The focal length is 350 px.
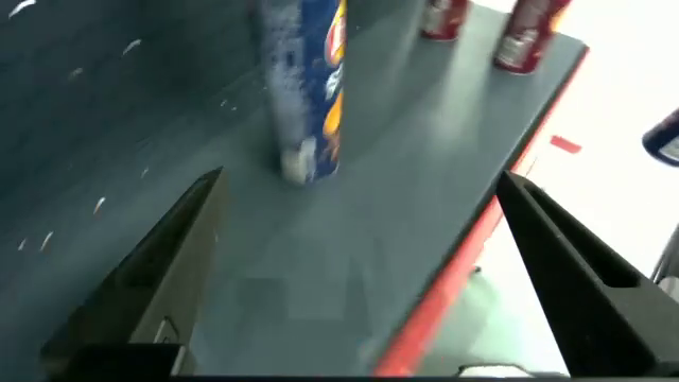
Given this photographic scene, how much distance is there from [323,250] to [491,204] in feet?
0.607

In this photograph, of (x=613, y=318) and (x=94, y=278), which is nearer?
(x=613, y=318)

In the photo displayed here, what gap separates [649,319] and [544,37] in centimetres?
48.6

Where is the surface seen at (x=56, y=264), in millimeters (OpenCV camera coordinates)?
(-268, 64, 326)

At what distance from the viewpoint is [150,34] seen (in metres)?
0.302

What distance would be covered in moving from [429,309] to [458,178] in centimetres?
15.1

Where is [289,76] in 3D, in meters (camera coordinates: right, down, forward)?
(-0.039, -0.091, 0.265)

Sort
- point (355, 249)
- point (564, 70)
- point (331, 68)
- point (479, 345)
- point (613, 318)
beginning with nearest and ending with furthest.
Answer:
point (613, 318)
point (331, 68)
point (355, 249)
point (564, 70)
point (479, 345)

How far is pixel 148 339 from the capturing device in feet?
0.234

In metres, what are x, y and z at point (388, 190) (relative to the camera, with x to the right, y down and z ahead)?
(0.052, -0.006, 0.375)

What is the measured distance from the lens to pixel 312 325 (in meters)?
0.293

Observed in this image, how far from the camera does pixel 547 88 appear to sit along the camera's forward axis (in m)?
0.476

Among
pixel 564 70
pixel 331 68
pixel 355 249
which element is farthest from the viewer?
pixel 564 70

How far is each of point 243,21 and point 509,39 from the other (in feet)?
1.148

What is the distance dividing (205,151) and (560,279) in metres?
0.389

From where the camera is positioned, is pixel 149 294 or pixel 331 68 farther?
pixel 331 68

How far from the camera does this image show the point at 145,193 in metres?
0.373

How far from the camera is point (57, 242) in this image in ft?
1.076

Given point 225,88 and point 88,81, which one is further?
point 225,88

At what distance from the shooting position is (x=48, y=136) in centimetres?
27.8

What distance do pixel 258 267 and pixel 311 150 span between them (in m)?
0.121

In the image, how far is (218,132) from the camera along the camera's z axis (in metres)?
0.417

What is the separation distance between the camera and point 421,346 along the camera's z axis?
0.296m
